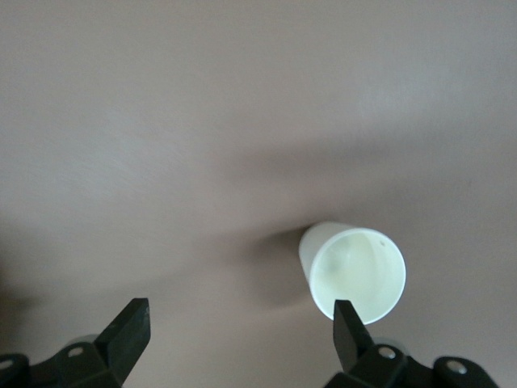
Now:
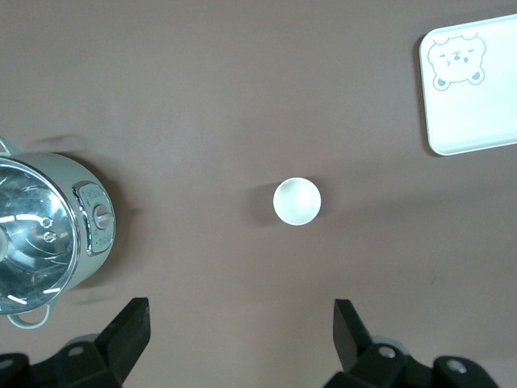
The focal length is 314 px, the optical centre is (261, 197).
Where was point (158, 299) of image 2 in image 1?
out of view
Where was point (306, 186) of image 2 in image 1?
[376, 243]
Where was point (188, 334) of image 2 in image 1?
out of view
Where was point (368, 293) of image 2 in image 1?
out of view
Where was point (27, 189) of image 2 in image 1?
out of view
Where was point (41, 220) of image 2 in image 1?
out of view
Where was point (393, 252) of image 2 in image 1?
[499, 329]
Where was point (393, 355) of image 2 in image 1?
on the gripper
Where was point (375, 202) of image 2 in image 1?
[467, 248]
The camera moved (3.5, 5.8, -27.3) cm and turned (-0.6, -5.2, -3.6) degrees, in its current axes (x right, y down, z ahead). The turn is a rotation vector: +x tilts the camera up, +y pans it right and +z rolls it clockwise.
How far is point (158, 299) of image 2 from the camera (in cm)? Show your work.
Same point in image 1: out of view, so can't triangulate
Estimated depth ≈ 61.5 cm
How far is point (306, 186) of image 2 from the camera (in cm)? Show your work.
Same point in image 1: (376, 243)
Lens distortion: small
With the camera's turn undone = (376, 243) rotated by (0.6, 5.2, 3.6) degrees = (406, 250)
Disparity in x = 406 - 306 = 100 px
Pixels from centre = 406 - 261 = 145 px
Depth = (focal length * move right - pixels from centre * move ahead) / disparity = (314 * 3.5 - 145 * (-27.3)) / 100 = (1099 - (-3958.5)) / 100 = 5057.5 / 100 = 50.6 cm
